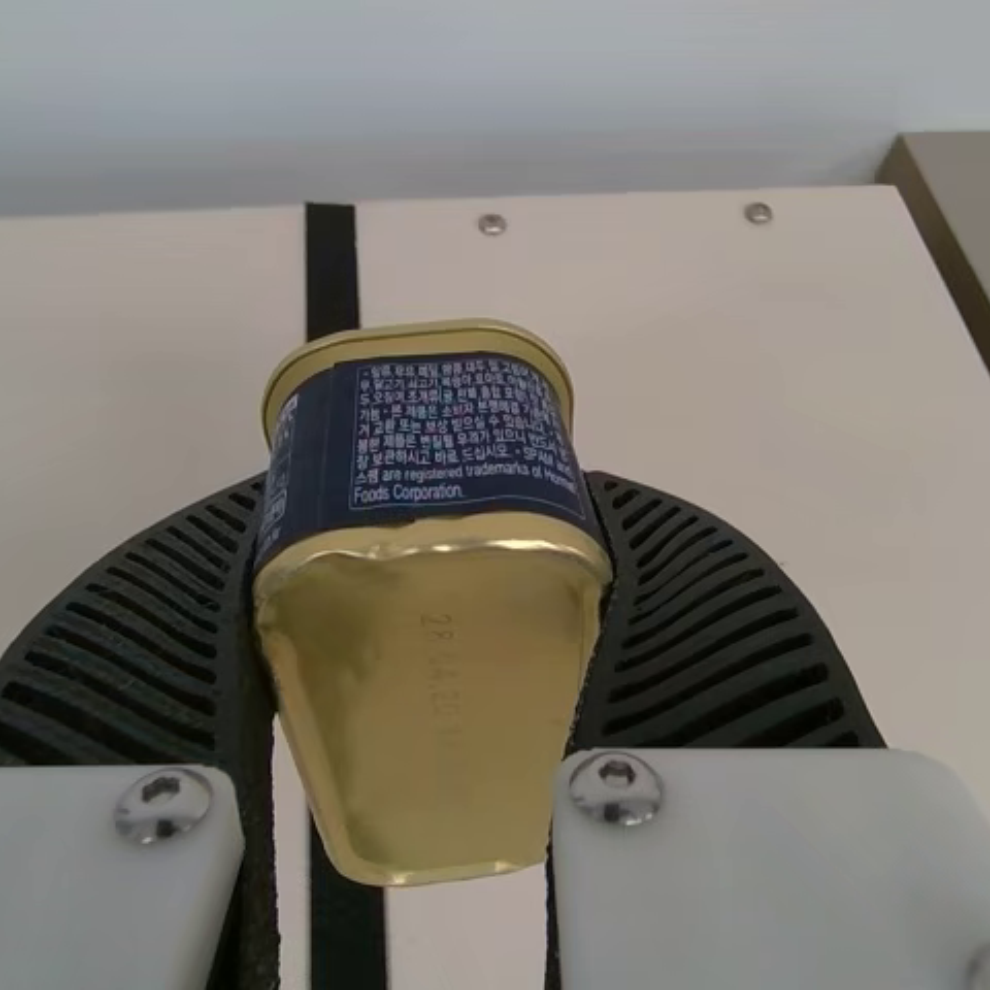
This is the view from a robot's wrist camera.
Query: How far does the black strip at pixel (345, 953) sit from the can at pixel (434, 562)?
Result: 8.2 in
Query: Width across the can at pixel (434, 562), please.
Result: 1.6 in
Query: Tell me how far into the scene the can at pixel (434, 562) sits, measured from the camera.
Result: 3.6 in
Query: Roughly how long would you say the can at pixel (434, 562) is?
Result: 3.3 in
